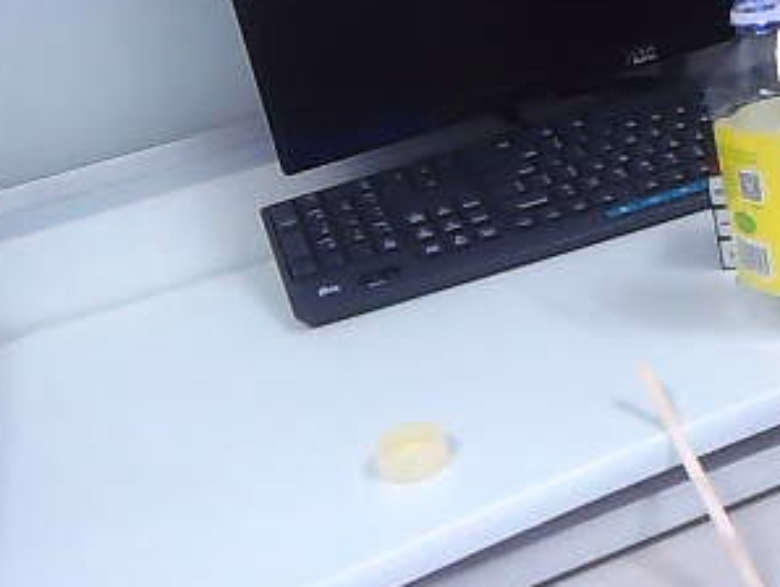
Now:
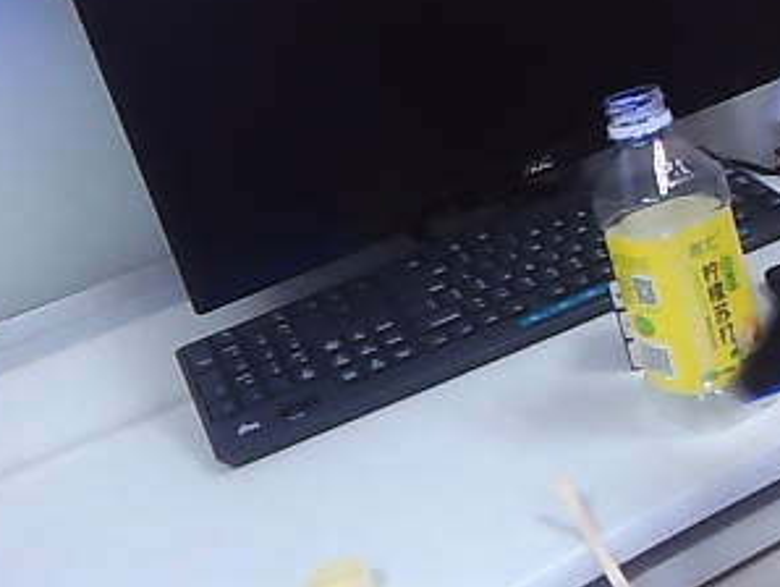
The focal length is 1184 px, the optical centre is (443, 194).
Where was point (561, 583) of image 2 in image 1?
[635, 468]
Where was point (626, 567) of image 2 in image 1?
[705, 459]
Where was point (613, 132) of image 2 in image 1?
[736, 17]
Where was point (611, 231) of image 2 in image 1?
[722, 122]
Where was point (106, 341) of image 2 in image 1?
[195, 192]
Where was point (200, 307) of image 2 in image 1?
[288, 168]
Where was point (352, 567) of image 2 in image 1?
[427, 431]
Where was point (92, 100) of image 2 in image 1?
out of view
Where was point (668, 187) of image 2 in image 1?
out of view
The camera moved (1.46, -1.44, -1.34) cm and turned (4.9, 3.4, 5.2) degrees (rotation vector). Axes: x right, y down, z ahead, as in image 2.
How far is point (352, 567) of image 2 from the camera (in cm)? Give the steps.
Match in image 1: (427, 431)
Lens distortion: small
Corrected for the turn = (427, 431) rotated by (-4.9, -3.4, -5.2) degrees = (382, 543)
Shift in x = 382 - 352 = 30 px
Pixels from centre = 382 - 443 = -61 px
Depth = (focal length * move right - pixels from centre * move ahead) / shift = (1184 * 1.46 - (-61) * (-1.34)) / 30 = (1728.64 - 81.74) / 30 = 1646.9 / 30 = 54.9 cm
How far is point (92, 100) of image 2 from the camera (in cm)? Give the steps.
Match in image 1: out of view, so can't triangulate
Depth by eye: about 88.5 cm
